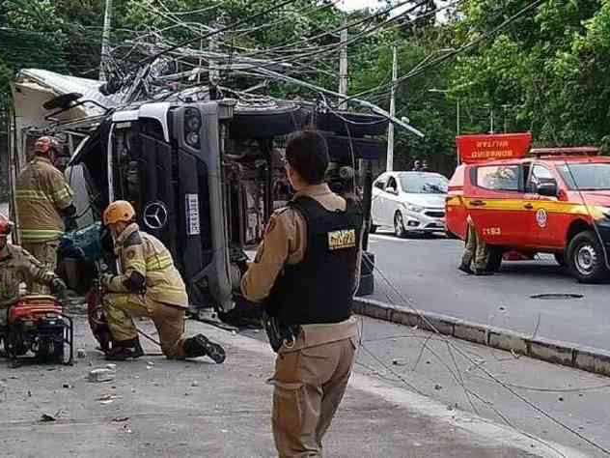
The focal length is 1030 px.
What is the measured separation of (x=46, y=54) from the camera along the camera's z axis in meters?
34.7

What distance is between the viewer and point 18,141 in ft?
44.7

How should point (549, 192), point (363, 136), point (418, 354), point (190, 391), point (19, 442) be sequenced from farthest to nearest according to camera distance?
point (549, 192) > point (363, 136) > point (418, 354) > point (190, 391) > point (19, 442)

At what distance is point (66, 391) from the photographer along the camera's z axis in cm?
726

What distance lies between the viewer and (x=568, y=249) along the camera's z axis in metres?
14.4

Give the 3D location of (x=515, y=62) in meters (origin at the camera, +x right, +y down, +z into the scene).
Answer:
(5.76, -4.55, 28.13)

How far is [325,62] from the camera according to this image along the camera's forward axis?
22.3 meters

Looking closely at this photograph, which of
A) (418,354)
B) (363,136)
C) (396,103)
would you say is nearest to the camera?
(418,354)

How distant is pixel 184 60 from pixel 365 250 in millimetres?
5222

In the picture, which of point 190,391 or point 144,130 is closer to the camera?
point 190,391

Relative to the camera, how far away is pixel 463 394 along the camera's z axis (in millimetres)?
7914

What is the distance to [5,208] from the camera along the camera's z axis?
94.2 feet

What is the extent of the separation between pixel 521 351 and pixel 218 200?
3.37 metres

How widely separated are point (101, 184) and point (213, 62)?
4237mm

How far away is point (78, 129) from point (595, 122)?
1702cm

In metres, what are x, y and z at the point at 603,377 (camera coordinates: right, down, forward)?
(2.52, 1.25, 8.69)

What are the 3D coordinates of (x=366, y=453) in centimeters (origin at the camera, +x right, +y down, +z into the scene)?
(34, 125, 576)

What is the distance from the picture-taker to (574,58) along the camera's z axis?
2505 cm

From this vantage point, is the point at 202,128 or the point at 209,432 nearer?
the point at 209,432

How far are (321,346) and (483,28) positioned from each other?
2354cm

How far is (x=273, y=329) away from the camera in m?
4.45

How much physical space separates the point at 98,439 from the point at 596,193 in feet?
32.9
